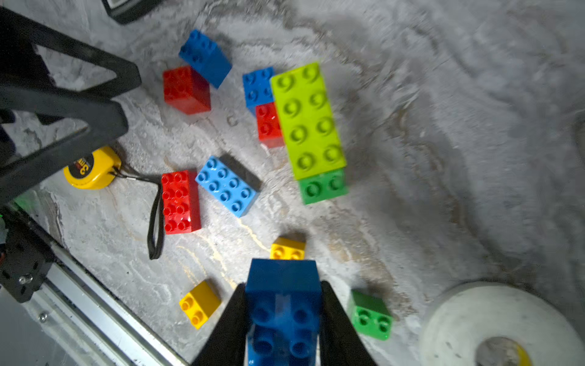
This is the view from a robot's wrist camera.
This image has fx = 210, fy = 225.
If this photo were mirrored left-to-right, would the yellow tape measure at [92, 171] appear on the right or left of the green brick at [322, 187]?
Right
For an observer way out past the lime oblong brick at [306, 120] and the yellow tape measure at [92, 171], facing the camera, which would be the background object, the lime oblong brick at [306, 120] or the yellow tape measure at [92, 171]?
The lime oblong brick
Suppose one were moved onto the camera's line of sight to the other, both keeping their distances. Which of the dark blue brick at [283, 304] or the green brick at [322, 187] would be blocked?
The green brick
Would a hand coming straight in from the left edge of the frame pass the yellow tape measure at [92, 171]'s horizontal position before reaching the dark blue brick at [283, 304]'s?
Yes
If the dark blue brick at [283, 304] and the yellow tape measure at [92, 171] were towed in a line straight toward the camera, would the yellow tape measure at [92, 171] be in front?
No
